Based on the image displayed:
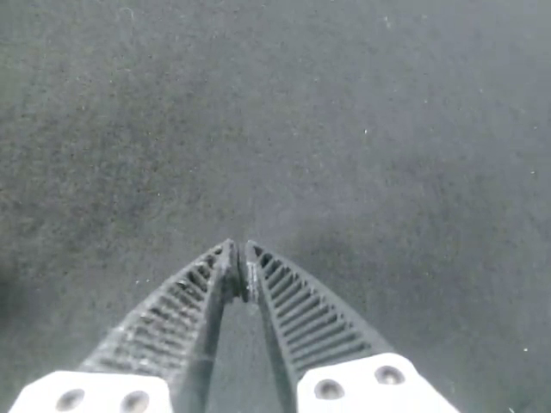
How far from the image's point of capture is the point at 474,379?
176 millimetres

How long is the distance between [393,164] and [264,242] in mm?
84

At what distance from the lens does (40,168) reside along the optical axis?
18.8 cm

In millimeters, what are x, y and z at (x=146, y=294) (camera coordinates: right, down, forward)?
(-54, 41, 171)

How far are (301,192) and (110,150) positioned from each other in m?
0.098

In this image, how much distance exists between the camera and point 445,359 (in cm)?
17.8

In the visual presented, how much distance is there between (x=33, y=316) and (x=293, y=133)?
14.9 centimetres

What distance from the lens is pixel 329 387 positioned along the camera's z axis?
3.00 inches

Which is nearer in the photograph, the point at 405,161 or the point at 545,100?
the point at 405,161

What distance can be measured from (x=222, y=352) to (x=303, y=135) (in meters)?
0.117

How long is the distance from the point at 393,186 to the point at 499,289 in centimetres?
7.2

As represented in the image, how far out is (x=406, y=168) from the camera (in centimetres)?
21.4

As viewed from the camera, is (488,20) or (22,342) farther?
(488,20)

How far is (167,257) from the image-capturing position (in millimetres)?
180

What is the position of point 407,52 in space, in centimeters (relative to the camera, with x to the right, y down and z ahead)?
(8.6, -9.4, 24.7)

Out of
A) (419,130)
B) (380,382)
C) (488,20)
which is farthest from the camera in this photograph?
(488,20)

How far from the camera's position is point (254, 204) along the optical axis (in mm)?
195

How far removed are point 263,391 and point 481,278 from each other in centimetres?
11.9

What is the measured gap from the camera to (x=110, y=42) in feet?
0.726

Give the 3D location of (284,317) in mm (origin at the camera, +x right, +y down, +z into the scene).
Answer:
(3, 29, 98)

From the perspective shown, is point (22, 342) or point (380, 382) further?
point (22, 342)

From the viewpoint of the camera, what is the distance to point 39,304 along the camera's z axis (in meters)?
0.166

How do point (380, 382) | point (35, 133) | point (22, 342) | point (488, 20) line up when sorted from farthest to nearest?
point (488, 20) → point (35, 133) → point (22, 342) → point (380, 382)
